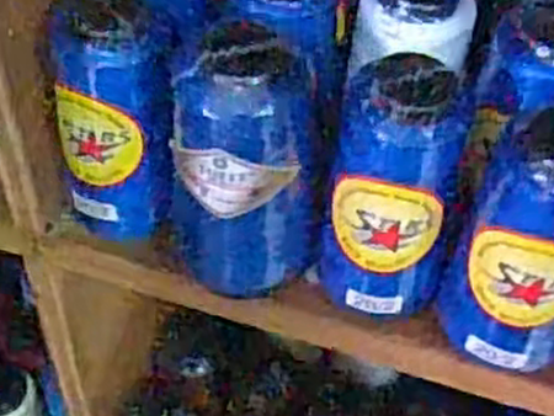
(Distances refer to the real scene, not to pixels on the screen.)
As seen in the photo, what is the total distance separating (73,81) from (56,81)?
0.40 inches

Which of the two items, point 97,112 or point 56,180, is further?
point 56,180

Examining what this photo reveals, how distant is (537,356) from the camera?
39.8 cm

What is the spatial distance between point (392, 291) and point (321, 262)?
31 millimetres

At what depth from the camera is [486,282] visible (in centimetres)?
35.4

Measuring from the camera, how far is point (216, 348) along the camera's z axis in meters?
0.621

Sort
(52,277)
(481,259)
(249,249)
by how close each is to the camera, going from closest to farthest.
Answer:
(481,259), (249,249), (52,277)

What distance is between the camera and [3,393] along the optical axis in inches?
26.22

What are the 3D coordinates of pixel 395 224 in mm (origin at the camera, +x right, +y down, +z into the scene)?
(43, 6, 358)

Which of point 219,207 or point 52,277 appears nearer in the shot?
point 219,207

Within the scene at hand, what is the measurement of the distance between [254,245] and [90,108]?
0.289 ft

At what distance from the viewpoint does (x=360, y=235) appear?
0.363 meters

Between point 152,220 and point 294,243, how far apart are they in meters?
0.062

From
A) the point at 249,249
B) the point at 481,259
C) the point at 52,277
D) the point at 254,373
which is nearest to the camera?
the point at 481,259

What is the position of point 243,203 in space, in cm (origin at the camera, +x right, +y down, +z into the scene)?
(-1.2, -0.2, 35.3)

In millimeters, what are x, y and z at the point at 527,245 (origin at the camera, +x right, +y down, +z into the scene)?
(85, 13, 339)

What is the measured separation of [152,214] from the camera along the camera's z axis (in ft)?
1.349

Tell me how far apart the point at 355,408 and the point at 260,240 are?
250 mm

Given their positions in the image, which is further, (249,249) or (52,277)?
(52,277)

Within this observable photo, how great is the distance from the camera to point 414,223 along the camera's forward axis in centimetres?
35.6

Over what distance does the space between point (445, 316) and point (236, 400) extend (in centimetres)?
26.2

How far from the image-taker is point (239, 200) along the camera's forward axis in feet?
1.149

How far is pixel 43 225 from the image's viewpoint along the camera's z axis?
0.426 meters
